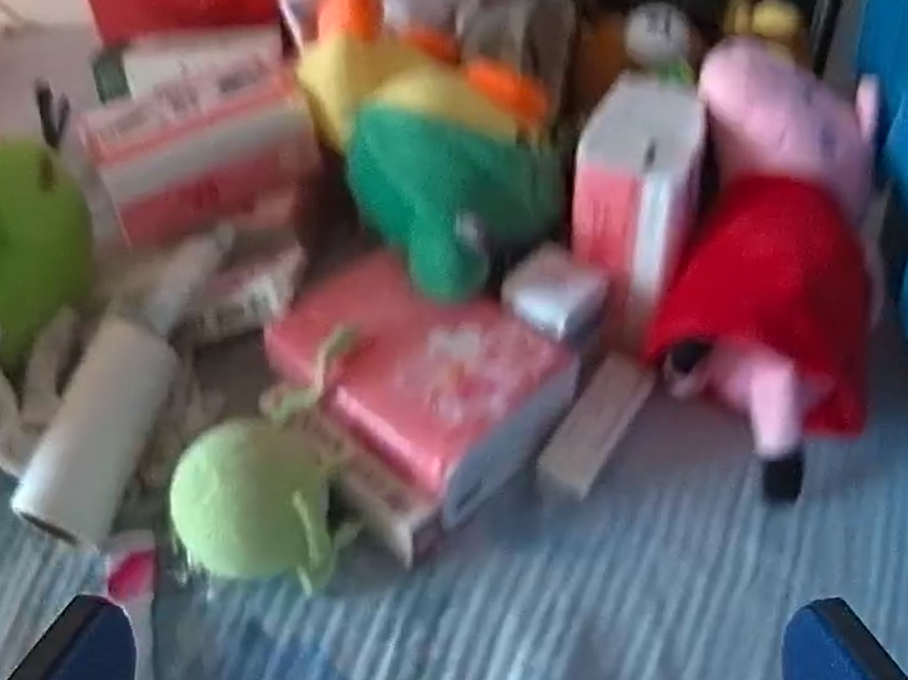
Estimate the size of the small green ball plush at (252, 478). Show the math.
Real span: about 6.6 cm
Endpoints: (252, 417), (252, 582)
Span in the image = 582 - 417 = 165 px
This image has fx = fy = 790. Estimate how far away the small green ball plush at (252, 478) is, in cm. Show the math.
Distance = focal length * real span / span in the image = 790 * 6.6 / 165 = 31.6 cm
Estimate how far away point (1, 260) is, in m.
0.330
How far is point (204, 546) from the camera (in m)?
0.294
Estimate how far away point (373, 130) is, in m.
0.349
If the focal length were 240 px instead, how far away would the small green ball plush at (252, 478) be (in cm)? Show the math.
Distance = focal length * real span / span in the image = 240 * 6.6 / 165 = 9.6 cm
